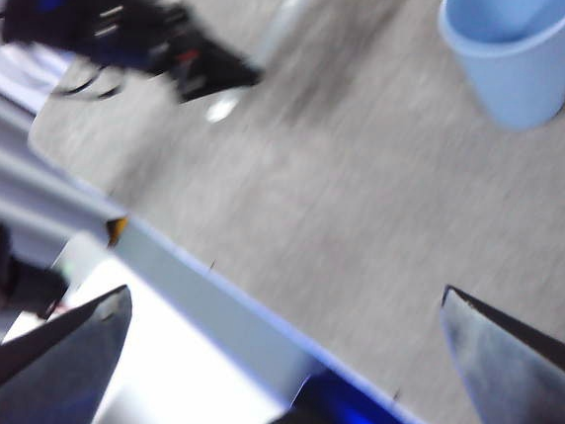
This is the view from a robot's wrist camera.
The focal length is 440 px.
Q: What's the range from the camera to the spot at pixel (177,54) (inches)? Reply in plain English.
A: In this image, the depth of the spot at pixel (177,54) is roughly 14.5 in.
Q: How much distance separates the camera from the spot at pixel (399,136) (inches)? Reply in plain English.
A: The spot at pixel (399,136) has a depth from the camera of 15.7 in.
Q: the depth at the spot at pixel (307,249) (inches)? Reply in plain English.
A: From the lens, the spot at pixel (307,249) is about 15.9 in away.
